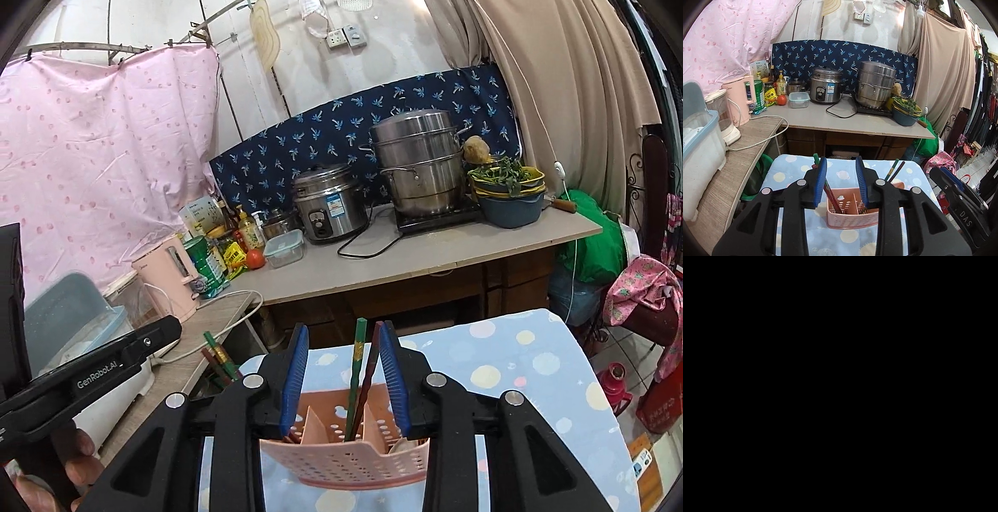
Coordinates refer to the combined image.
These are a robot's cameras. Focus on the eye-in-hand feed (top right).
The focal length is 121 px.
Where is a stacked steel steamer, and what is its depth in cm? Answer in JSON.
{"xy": [875, 86], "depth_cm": 73.7}
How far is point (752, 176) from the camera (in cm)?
47.0
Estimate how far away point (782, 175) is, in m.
0.39
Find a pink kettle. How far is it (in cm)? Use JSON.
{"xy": [742, 100], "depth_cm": 45.4}
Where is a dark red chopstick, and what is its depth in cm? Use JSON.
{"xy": [832, 199], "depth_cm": 21.4}
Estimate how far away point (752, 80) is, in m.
0.46
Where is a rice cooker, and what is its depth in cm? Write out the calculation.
Position in the image: (826, 91)
Edges: (810, 84), (841, 88)
Size in the image = sqrt((841 - 810)^2 + (88 - 84)^2) = 31 px
Real size: about 22.7 cm
Distance = focal length * real size / size in the image = 121 * 22.7 / 31 = 88.6 cm
